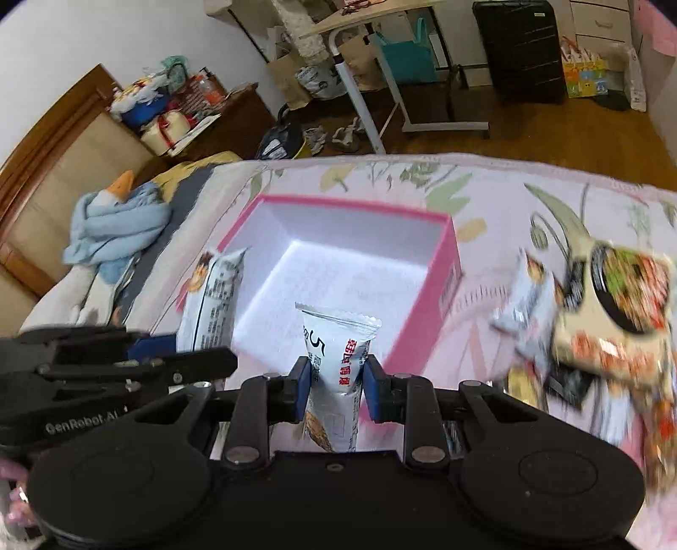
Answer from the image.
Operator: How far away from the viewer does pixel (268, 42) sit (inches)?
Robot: 52.7 inches
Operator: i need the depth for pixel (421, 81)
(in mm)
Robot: 1151 millimetres
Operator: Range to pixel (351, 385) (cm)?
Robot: 13.6 centimetres
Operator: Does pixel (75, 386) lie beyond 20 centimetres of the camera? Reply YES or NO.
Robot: NO
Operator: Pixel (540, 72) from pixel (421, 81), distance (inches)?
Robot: 22.3 inches
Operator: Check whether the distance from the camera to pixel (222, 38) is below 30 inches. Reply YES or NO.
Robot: NO
